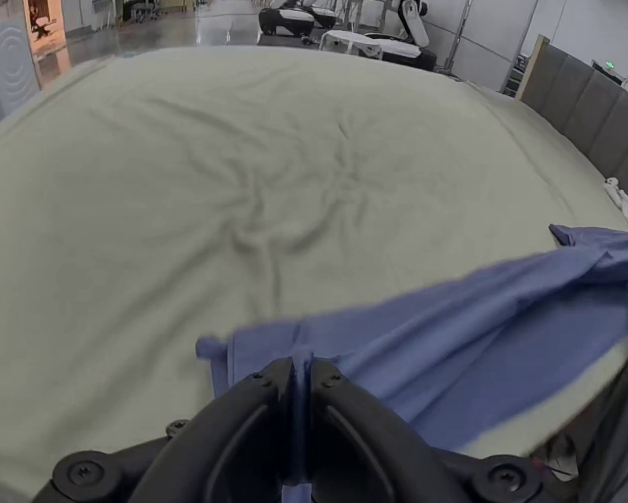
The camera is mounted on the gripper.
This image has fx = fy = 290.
<question>Where along the depth axis is the surface at column 77, row 316, counting from the camera in centimetres? Tell me briefly.</question>
<answer>The surface at column 77, row 316 sits about 18.6cm away.</answer>
<question>How far does the camera sit from the surface at column 165, row 92 in centimetres? Tell me briefly.</question>
<answer>The camera is 47.4cm from the surface at column 165, row 92.</answer>
<question>Find the distance between the surface at column 208, row 299 and the camera. In centimetres, please. Tell me briefly.</question>
<answer>22.1cm from the camera.</answer>
<question>Estimate the camera's range to the surface at column 261, row 331. In centimetres, please. Tell me briefly.</question>
<answer>20.4cm.</answer>
<question>Of the two, the surface at column 298, row 222 and the surface at column 97, row 288, which is closest to the camera? Tell me briefly.</question>
<answer>The surface at column 97, row 288 is closer to the camera.</answer>
<question>Is the surface at column 426, row 25 out past 200cm from the camera?</question>
<answer>Yes.</answer>
<question>Distance, the surface at column 426, row 25 to the surface at column 208, row 299 in centimetres? Tell me briefly.</question>
<answer>It's about 459.5cm.</answer>
<question>For the log: distance between the surface at column 97, row 288 and the surface at column 165, row 92 in centimetres? Tell me briefly.</question>
<answer>I'd say 46.1cm.</answer>
